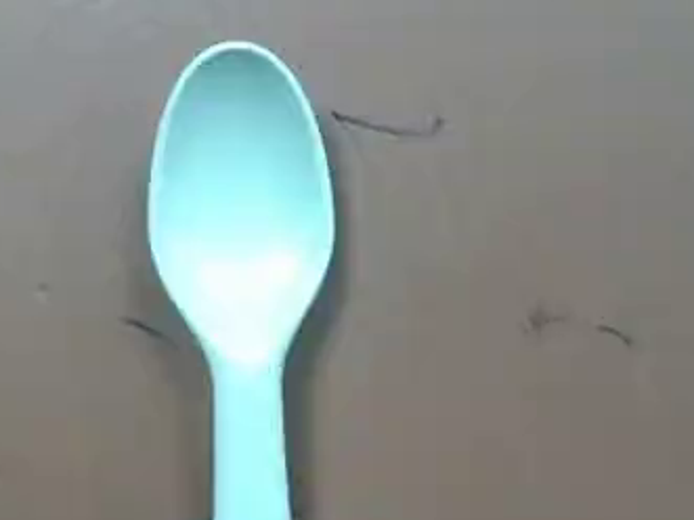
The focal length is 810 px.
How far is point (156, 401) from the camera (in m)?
0.156
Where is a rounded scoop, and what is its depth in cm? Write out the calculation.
Position in the image: (240, 187)
Opposite edges: (242, 42), (242, 361)
Span in pixels = 361 - 42 = 319 px
True span ~ 5.7 cm
Depth = focal length * true span / span in pixels = 810 * 5.7 / 319 = 14.5 cm
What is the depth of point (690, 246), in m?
0.152
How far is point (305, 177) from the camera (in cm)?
14.9
